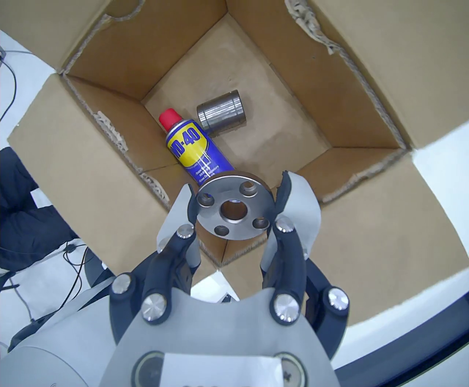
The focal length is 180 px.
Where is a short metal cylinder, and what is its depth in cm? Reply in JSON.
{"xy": [221, 113], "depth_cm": 27.3}
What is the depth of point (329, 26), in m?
0.135
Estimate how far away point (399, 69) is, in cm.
12.7
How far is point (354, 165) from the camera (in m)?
0.191
